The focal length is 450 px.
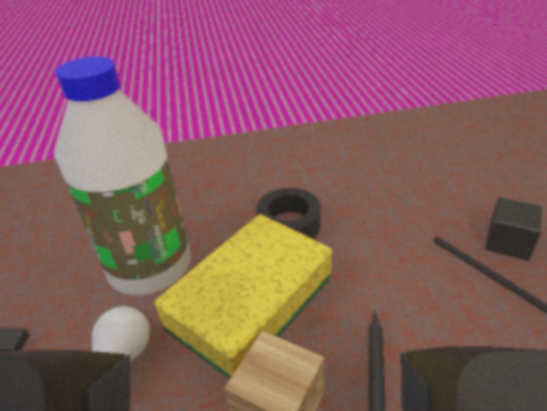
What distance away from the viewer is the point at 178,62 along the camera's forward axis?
2.271 meters

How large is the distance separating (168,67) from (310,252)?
213.5 cm

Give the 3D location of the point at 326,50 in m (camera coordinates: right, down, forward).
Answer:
(0.276, -0.809, 2.316)

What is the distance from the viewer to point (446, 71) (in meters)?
2.039

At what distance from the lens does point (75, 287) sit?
32.3 cm

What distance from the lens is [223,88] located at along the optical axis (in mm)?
2011

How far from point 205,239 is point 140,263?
67 mm

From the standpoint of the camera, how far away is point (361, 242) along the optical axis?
1.117ft

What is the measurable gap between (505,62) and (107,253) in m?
2.278

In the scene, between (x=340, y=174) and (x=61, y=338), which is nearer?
(x=61, y=338)

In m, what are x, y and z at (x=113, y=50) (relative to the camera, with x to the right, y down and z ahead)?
(-0.862, -0.838, 2.456)

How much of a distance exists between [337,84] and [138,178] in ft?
6.042

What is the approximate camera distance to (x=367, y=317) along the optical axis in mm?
287

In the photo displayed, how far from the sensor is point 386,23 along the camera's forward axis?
2.610m

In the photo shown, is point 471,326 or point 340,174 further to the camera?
point 340,174

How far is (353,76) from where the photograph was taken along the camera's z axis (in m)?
2.039
